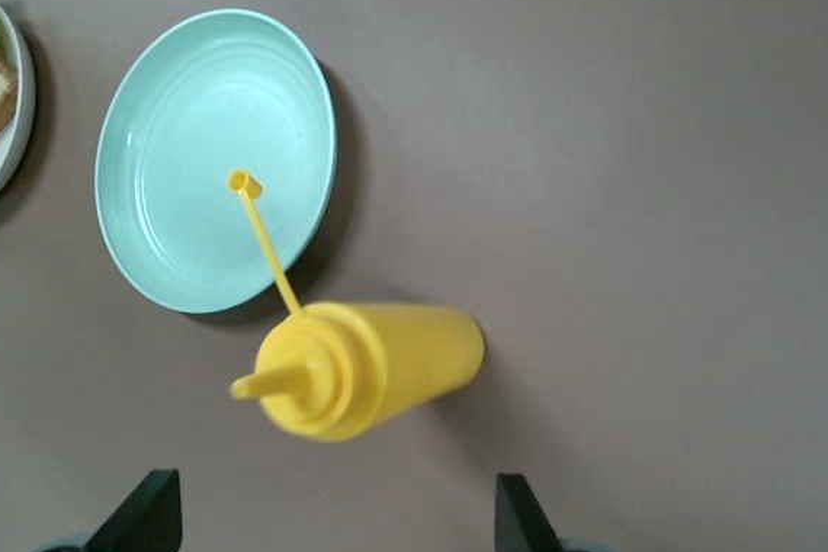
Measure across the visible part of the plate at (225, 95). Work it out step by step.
Physical span ≈ 19.6 cm
Edge pixels: (185, 312), (246, 10)
Apparent span = sqrt((246 - 185)^2 + (312 - 10)^2) = 308 px
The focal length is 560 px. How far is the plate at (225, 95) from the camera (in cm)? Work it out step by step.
Distance = focal length * physical span / apparent span = 560 * 19.6 / 308 = 35.6 cm
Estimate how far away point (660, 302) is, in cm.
27.1
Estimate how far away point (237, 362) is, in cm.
37.6
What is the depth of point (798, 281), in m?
0.249
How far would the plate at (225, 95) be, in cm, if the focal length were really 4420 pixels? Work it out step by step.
Distance = focal length * physical span / apparent span = 4420 * 19.6 / 308 = 281.3 cm
